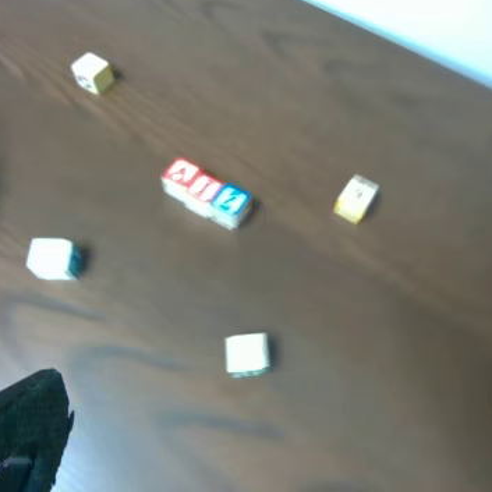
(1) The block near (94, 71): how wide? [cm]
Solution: My estimate is 4.5 cm.
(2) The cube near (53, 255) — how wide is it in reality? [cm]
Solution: 4.9 cm wide.
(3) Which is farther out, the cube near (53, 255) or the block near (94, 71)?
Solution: It would be the block.
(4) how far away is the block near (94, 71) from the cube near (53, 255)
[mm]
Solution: Around 239 mm, point to point.
